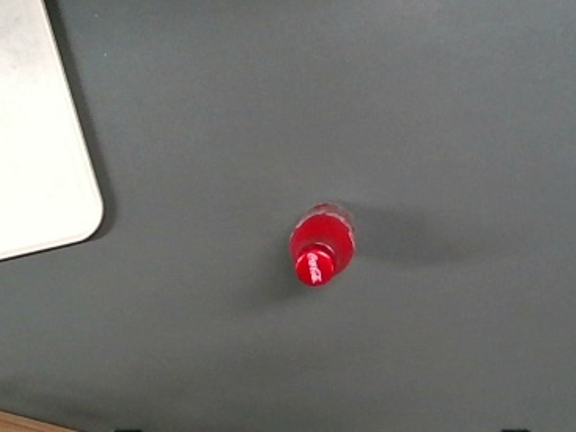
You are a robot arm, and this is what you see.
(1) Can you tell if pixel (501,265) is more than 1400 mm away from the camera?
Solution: No.
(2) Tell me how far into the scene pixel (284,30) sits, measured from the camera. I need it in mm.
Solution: 582
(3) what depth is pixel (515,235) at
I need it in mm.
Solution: 582
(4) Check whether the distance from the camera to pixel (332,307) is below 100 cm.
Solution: Yes.
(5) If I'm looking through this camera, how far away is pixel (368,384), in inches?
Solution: 24.3
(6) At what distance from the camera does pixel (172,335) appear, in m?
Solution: 0.632
